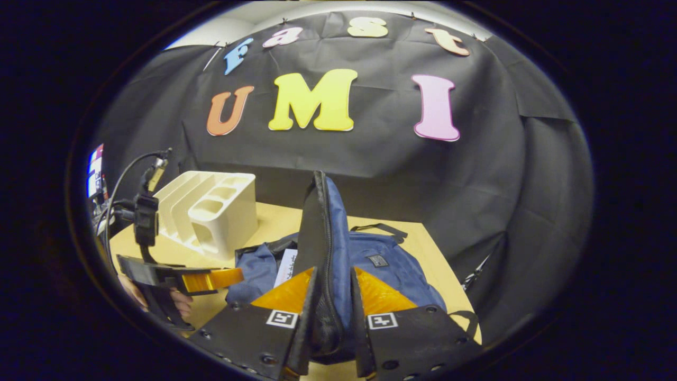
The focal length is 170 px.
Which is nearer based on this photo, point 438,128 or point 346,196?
point 438,128

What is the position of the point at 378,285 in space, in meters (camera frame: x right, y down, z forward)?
(0.030, 0.063, 0.107)

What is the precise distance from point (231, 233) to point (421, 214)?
0.633 metres

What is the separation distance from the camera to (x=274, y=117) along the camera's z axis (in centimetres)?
59.6

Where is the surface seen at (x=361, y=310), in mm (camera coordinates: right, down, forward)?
(14, 63, 76)

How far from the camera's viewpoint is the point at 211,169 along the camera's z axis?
0.733 m

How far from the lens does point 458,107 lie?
0.395 metres

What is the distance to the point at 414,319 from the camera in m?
0.057

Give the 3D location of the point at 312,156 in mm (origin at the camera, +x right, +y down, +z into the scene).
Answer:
(-85, -206, 615)

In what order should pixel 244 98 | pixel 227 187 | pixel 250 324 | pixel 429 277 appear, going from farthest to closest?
1. pixel 244 98
2. pixel 227 187
3. pixel 429 277
4. pixel 250 324

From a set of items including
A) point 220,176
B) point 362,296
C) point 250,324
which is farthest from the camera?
point 220,176

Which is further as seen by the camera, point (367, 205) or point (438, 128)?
point (367, 205)

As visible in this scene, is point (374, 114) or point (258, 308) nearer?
point (258, 308)

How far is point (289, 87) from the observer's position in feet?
1.783

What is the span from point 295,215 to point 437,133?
61.2 centimetres

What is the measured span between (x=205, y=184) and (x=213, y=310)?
1.361ft

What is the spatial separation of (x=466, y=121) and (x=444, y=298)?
61.8cm

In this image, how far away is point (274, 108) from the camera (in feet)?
1.918

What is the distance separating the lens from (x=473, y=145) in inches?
17.03

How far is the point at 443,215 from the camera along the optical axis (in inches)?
22.36

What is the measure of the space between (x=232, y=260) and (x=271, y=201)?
1.348 feet

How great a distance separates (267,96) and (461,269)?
48.21 inches

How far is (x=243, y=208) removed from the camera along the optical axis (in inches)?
16.34
